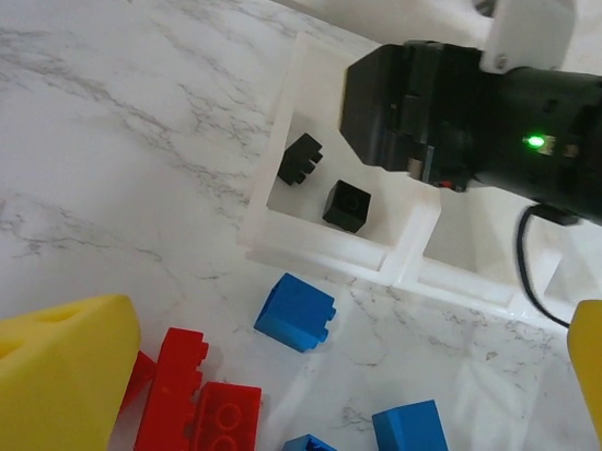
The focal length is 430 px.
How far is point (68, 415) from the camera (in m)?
0.07
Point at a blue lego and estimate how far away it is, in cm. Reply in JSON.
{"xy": [296, 311], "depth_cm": 27.3}
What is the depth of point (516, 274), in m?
0.36
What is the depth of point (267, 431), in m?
0.26
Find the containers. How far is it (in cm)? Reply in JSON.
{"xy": [327, 250], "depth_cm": 30.2}
